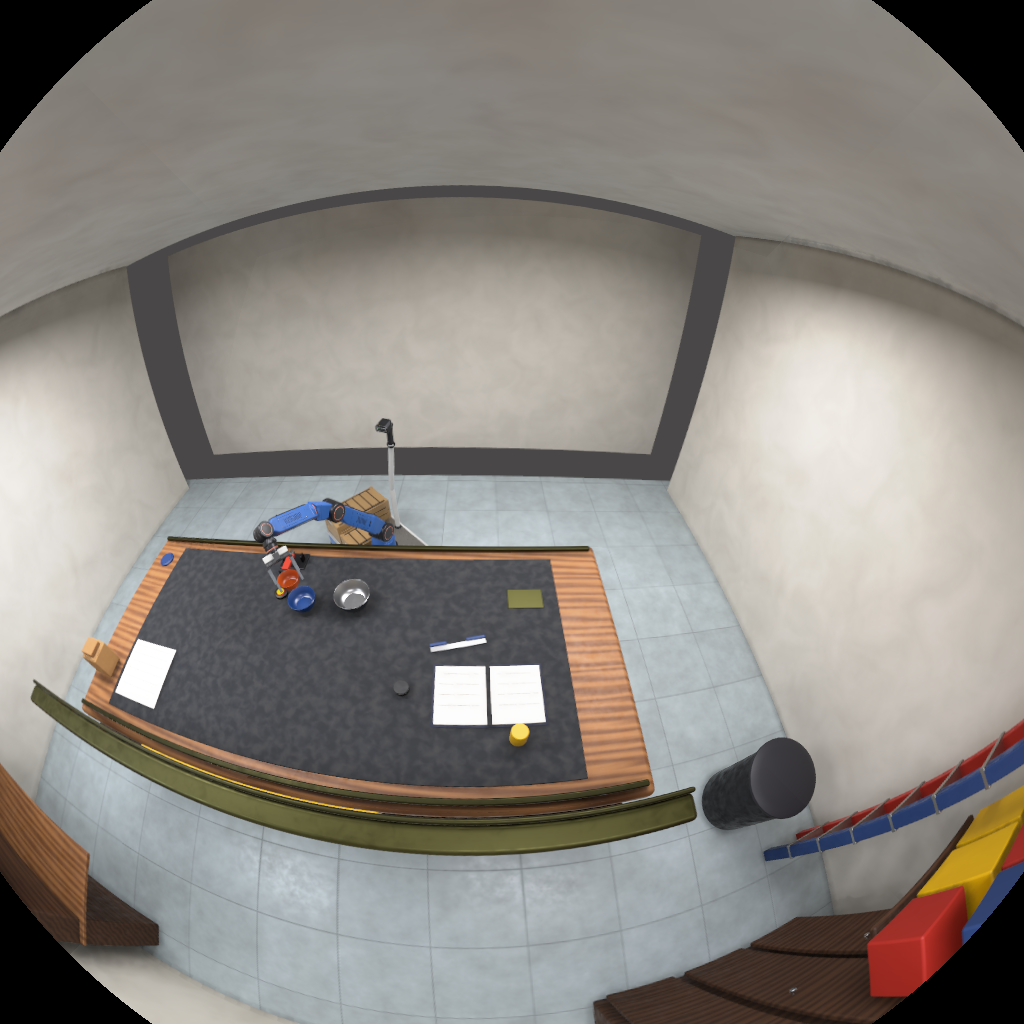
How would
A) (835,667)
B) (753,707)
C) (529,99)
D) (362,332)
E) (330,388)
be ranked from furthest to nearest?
(330,388)
(362,332)
(753,707)
(835,667)
(529,99)

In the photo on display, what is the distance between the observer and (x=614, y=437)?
4611 mm

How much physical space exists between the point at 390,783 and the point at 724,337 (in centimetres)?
396.0

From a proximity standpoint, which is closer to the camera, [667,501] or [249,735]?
[249,735]

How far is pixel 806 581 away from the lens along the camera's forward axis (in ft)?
6.562

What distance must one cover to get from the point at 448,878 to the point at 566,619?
1609 millimetres

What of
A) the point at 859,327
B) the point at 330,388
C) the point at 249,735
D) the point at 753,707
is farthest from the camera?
the point at 330,388

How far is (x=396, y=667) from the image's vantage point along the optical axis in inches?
59.84

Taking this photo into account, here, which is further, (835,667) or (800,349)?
(800,349)

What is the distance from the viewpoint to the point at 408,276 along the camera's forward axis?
10.522 ft

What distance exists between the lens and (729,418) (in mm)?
2910

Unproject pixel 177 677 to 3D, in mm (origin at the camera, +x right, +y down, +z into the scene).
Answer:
(-1675, 829, 1229)

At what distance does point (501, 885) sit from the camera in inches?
50.84

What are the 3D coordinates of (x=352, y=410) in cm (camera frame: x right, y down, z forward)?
(-190.1, -121.0, 411.4)

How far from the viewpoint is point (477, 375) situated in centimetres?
399.0

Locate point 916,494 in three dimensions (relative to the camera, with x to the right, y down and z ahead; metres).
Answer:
(2.098, -0.091, 1.141)

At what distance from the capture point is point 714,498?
3.201 meters

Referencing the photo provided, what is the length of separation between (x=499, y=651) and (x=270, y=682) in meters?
1.090

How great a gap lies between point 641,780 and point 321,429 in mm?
4697

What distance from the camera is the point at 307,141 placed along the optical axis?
2.662ft

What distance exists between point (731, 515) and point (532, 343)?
2658 millimetres

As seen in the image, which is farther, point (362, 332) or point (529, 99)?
point (362, 332)

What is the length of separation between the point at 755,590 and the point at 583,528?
5.542 feet
